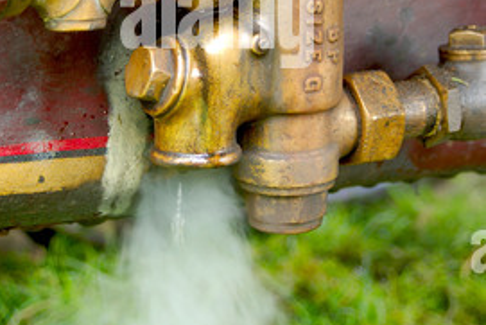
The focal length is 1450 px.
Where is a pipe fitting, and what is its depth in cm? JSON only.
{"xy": [199, 92], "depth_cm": 67.7}
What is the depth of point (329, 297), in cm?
88.2
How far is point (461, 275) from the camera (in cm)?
91.0
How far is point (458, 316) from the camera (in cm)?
86.7
